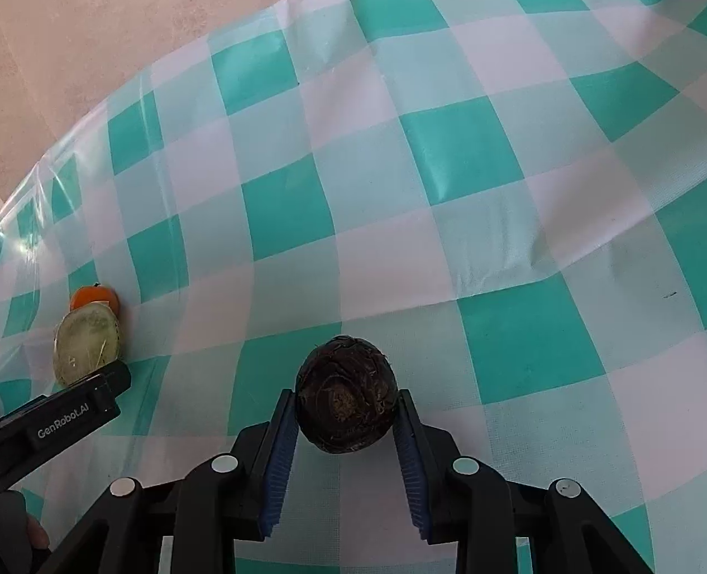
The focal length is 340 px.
**Question:** Give me the difference in range between the green fruit at (86, 351) and the dark brown round fruit at (346, 402), the first being farther. I need it in inches.
**Answer:** About 2.9in

**Question:** Is the spot at (296, 560) farther from the camera than the spot at (201, 486), or is it the other way around?
**Answer:** The spot at (296, 560)

**Question:** Identify the one closer to the camera: the spot at (482, 348) or the spot at (355, 390).
**Answer:** The spot at (355, 390)

